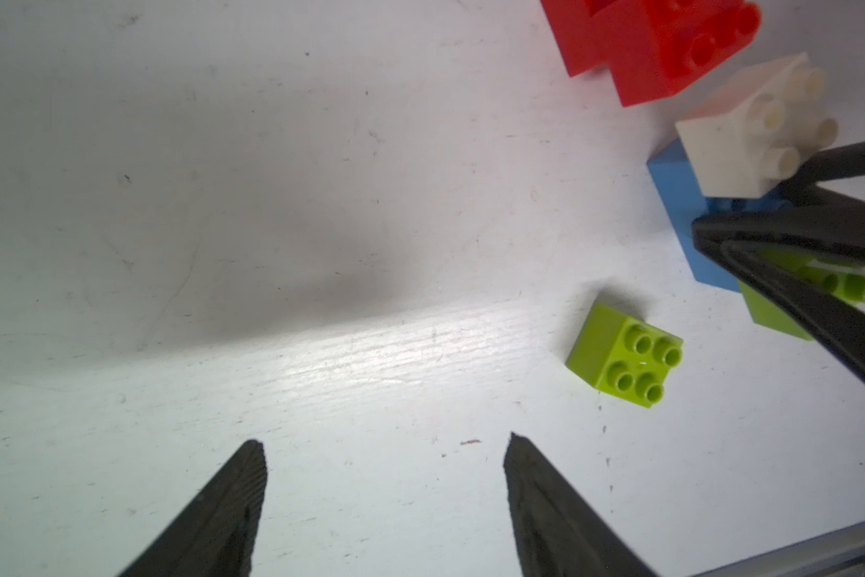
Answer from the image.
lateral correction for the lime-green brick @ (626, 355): Right: 9.9 cm.
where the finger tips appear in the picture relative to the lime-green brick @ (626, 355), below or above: Below.
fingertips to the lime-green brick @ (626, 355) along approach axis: 5.2 cm.
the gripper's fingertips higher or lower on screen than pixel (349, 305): Lower.
